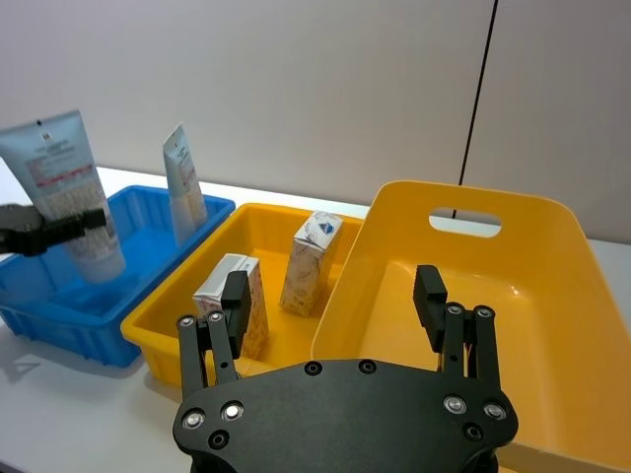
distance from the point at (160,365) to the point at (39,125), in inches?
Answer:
~8.8 in
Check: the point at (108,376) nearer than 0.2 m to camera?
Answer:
No.
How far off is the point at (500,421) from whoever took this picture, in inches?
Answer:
4.1 in from the camera.
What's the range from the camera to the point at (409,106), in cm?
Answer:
I'd estimate 51.8 cm.
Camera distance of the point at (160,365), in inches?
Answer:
13.4 in from the camera.
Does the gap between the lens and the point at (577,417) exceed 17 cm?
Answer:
Yes.
